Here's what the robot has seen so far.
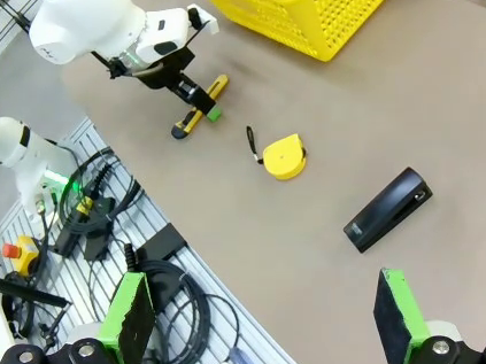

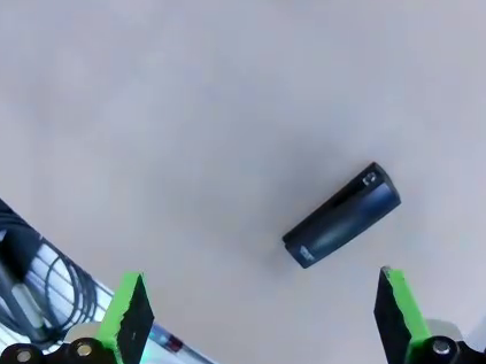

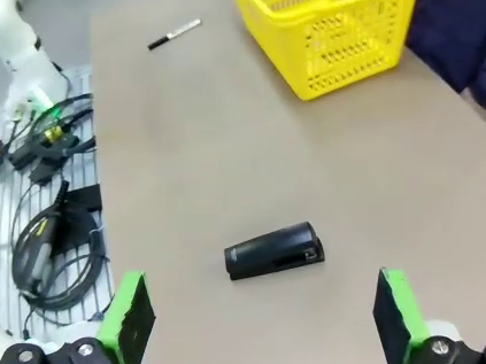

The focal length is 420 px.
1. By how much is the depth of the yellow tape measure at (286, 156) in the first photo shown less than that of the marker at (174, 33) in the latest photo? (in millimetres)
317
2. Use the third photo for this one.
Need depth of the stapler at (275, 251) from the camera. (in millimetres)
470
